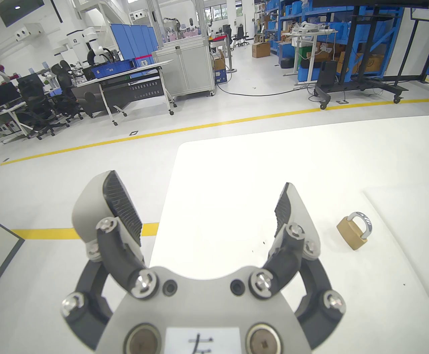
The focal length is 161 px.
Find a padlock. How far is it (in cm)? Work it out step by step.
Pixel: (351, 232)
Opposite edges: (347, 216), (366, 242)
Span in pixels = √((366 - 347)² + (242 - 216)²) = 32 px
Real span ≈ 4.4 cm
Distance from the camera = focal length · real span / span in pixels = 161 · 4.4 / 32 = 22.1 cm
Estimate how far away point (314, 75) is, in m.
2.532
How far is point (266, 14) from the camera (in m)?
4.560
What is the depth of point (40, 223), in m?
1.377
